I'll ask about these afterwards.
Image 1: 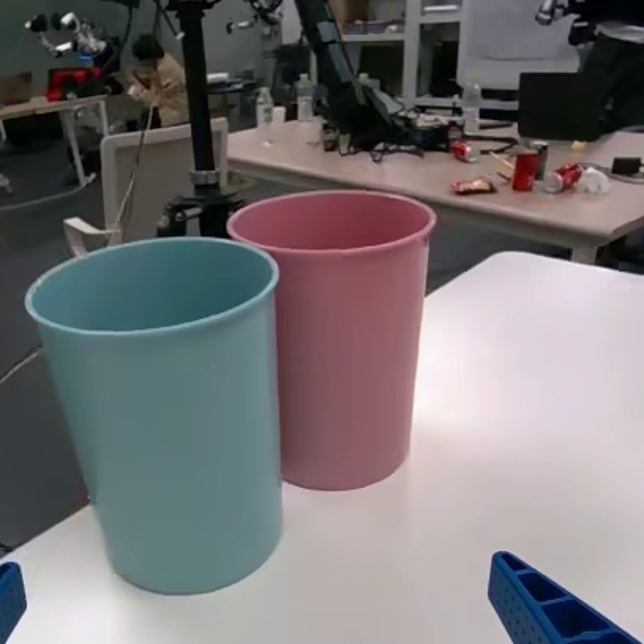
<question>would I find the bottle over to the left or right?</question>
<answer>Right</answer>
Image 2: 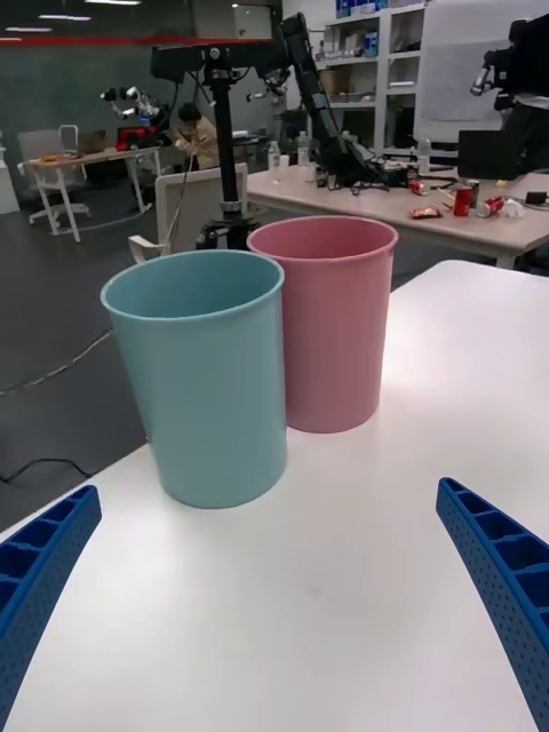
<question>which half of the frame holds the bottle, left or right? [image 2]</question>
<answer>Right</answer>
